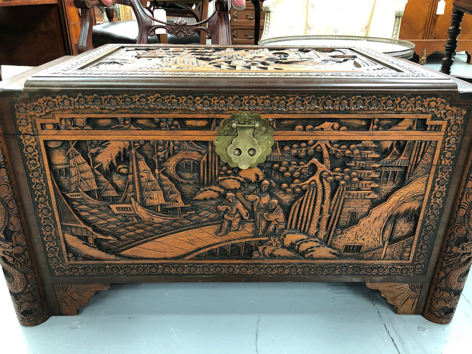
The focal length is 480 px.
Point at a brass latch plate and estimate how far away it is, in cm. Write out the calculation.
Position in the image: (244, 140)
Opposite edges: (216, 151), (272, 129)
Span in the image = √((272 - 216)² + (151 - 129)²) = 60 px
True span ≈ 12.7 cm
Distance from the camera = focal length · true span / span in the image = 480 · 12.7 / 60 = 101.6 cm
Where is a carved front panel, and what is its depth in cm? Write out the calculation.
Position in the image: (227, 210)
Opposite edges: (32, 184), (448, 184)
Span in the image = 448 - 32 = 416 px
True span ≈ 90.2 cm
Distance from the camera = focal length · true span / span in the image = 480 · 90.2 / 416 = 104.1 cm
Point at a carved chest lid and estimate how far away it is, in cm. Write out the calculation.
Position in the image: (239, 70)
Opposite edges: (35, 74), (454, 84)
Span in the image = √((454 - 35)² + (84 - 74)²) = 419 px
True span ≈ 92.3 cm
Distance from the camera = focal length · true span / span in the image = 480 · 92.3 / 419 = 105.7 cm
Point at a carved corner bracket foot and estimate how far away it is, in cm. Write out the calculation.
Position in the image: (75, 296)
Opposite edges: (57, 303), (108, 284)
Span in the image = √((108 - 57)² + (303 - 284)²) = 54 px
True span ≈ 12.7 cm
Distance from the camera = focal length · true span / span in the image = 480 · 12.7 / 54 = 112.9 cm
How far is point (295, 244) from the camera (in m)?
1.103
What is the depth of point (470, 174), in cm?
101.4
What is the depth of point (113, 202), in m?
1.055
